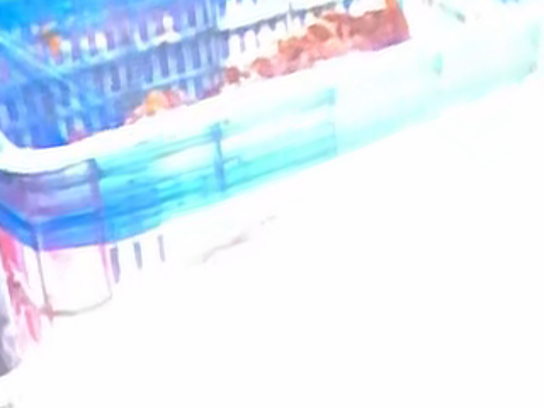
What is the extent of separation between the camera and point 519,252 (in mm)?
833

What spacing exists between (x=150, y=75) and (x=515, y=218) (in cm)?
37.6

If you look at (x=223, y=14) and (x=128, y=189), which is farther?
(x=223, y=14)

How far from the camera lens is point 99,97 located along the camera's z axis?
1.040 metres

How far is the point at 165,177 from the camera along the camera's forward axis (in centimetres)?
71.5

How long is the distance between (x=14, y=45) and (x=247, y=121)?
0.350 m

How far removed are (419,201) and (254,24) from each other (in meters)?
0.369

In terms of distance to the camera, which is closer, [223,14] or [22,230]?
[22,230]

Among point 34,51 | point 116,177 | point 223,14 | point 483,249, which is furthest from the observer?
point 223,14

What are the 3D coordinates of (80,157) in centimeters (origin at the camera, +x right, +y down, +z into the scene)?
(-10.9, -2.7, 67.9)

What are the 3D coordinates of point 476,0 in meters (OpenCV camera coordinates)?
(0.175, -0.174, 1.031)

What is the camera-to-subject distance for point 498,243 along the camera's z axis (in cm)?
82.5

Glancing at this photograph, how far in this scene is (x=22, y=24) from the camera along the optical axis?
3.217 feet

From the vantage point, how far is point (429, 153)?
74.7 centimetres

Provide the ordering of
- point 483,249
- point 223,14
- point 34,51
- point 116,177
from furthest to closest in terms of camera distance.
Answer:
1. point 223,14
2. point 34,51
3. point 483,249
4. point 116,177

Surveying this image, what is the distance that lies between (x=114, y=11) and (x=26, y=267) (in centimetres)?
34.4

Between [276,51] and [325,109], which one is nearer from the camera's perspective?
[325,109]

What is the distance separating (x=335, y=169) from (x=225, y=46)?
0.400 metres

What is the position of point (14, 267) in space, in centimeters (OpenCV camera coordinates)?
(-16.2, 4.0, 74.3)

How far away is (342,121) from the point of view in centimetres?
74.6

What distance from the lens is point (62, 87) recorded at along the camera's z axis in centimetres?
100.8

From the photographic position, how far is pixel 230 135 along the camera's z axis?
71.7 cm

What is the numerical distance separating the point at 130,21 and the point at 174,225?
342mm
